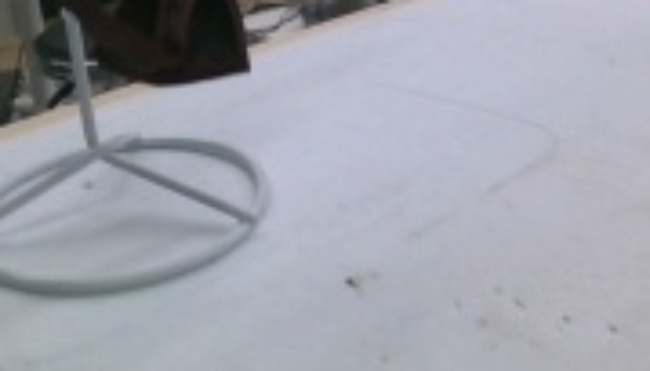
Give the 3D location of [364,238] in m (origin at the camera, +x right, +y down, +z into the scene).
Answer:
(0.016, 0.021, 0.328)

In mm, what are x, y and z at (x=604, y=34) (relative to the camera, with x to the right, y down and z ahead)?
(189, -104, 545)

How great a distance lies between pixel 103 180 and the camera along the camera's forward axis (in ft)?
1.278

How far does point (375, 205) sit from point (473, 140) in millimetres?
83

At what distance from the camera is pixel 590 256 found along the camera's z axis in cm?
30.8

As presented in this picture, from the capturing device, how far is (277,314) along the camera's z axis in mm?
285

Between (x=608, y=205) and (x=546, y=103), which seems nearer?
(x=608, y=205)

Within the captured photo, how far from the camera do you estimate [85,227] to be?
1.135 ft

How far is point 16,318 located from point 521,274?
0.612 feet

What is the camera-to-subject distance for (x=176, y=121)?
0.453m

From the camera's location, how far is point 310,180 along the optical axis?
378 millimetres

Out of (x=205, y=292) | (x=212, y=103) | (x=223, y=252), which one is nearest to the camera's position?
(x=205, y=292)

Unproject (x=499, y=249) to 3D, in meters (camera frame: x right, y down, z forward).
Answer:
(0.067, 0.024, 0.316)

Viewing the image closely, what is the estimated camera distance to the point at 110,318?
288 millimetres

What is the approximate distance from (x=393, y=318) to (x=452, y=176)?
0.362 feet

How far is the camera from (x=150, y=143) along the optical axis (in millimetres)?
417

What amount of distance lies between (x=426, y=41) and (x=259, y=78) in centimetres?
12.6

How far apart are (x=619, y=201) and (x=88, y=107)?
23.4cm

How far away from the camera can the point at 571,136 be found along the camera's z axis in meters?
0.402

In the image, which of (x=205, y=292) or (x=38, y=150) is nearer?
(x=205, y=292)

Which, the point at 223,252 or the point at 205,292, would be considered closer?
the point at 205,292

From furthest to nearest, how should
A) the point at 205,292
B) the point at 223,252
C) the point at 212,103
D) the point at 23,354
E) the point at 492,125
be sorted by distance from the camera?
the point at 212,103, the point at 492,125, the point at 223,252, the point at 205,292, the point at 23,354

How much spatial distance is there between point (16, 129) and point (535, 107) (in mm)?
299
